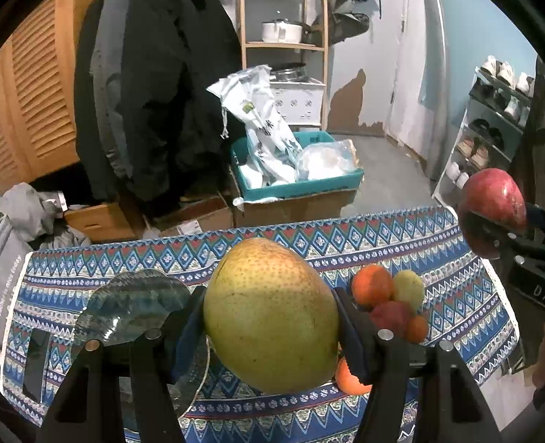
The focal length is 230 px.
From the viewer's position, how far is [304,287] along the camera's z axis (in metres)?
0.087

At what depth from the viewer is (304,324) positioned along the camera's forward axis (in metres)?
0.078

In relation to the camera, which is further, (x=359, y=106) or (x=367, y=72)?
(x=359, y=106)

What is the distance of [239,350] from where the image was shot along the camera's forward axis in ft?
0.249

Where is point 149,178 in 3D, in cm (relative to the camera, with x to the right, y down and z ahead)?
(-32.6, -11.7, 52.5)

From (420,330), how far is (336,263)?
18.7 centimetres

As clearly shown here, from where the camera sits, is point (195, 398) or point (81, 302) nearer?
point (195, 398)

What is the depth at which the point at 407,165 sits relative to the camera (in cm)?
142.1

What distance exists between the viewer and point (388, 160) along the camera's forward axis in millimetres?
1446

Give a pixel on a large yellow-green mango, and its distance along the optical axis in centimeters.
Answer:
[269, 317], 7.7 centimeters

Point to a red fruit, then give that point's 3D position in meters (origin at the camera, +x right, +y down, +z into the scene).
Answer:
(390,315), at (0.154, 0.120, 0.244)

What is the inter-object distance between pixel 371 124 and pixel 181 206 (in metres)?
1.671

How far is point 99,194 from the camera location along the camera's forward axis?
0.532 metres

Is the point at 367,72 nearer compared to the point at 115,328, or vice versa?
the point at 115,328

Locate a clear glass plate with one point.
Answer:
[134, 306]

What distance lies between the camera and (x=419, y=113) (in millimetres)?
1339

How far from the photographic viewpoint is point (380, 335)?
0.069 meters

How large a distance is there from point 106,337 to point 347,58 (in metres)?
1.883

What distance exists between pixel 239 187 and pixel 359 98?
1489mm

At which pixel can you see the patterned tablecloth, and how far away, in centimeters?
[452,248], 38.8 centimeters

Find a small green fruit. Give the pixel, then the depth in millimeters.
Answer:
(410, 290), 281 millimeters

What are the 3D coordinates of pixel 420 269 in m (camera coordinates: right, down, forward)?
(0.295, 0.092, 0.368)

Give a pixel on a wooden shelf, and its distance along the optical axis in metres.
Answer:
(284, 46), 0.588 metres
